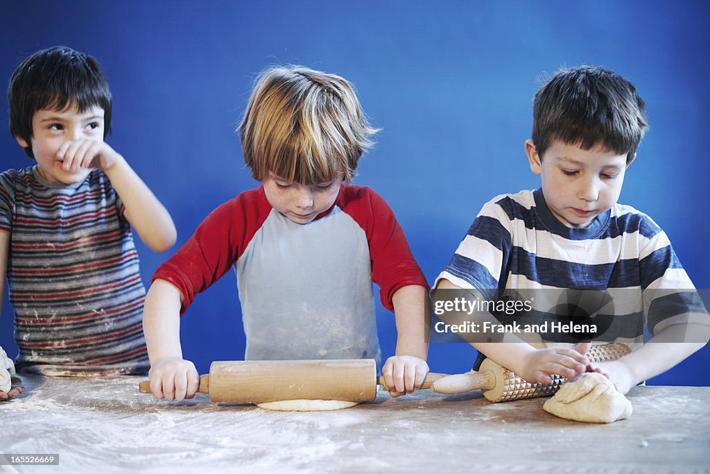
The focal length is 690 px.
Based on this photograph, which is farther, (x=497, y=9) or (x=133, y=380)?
(x=497, y=9)

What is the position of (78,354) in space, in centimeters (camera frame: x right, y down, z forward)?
(-56, 24, 141)

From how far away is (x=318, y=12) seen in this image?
2014mm

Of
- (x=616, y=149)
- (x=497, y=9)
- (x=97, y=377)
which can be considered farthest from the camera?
(x=497, y=9)

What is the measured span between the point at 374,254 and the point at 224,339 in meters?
1.04

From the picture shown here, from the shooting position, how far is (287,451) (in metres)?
0.84

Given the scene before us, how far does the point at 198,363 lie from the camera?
2191mm

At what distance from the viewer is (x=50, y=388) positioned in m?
1.22

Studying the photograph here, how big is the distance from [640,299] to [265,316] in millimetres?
660

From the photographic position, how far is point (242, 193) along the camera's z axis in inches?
50.2

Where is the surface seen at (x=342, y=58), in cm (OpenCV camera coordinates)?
(-4, -52, 201)

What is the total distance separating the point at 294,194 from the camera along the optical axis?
115 cm

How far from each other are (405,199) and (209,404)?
111 cm

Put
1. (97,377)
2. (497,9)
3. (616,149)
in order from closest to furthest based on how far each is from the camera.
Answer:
1. (616,149)
2. (97,377)
3. (497,9)

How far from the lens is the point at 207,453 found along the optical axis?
2.77ft

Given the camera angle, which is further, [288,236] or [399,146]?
[399,146]

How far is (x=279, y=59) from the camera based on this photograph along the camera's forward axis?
6.61 feet

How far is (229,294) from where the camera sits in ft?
7.14

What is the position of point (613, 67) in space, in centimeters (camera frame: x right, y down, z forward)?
(73, -48, 195)

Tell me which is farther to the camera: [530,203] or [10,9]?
[10,9]

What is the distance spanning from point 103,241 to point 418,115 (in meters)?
1.01

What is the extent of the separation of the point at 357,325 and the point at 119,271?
0.52 m

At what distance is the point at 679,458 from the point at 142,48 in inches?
72.0
